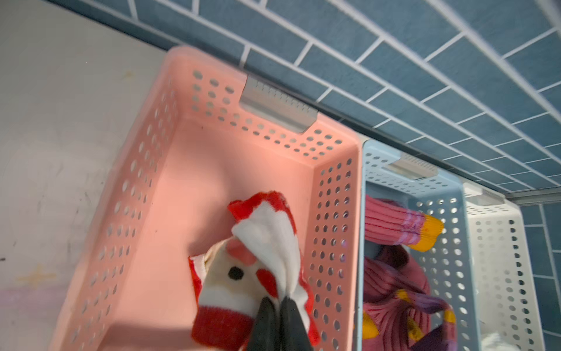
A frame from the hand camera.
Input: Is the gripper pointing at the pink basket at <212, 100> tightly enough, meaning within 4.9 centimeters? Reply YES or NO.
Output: NO
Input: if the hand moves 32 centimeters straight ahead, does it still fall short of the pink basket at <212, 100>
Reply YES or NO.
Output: NO
